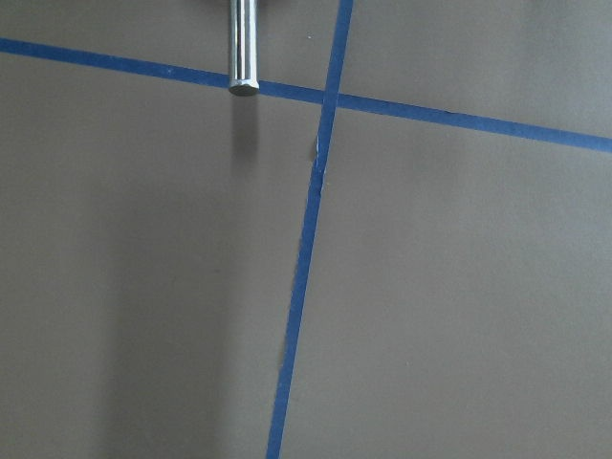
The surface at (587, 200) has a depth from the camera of 0.338 meters.
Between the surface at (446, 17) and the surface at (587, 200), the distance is 0.175 meters.
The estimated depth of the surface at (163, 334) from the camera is 0.332 meters.
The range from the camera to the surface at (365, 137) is 0.330 meters.
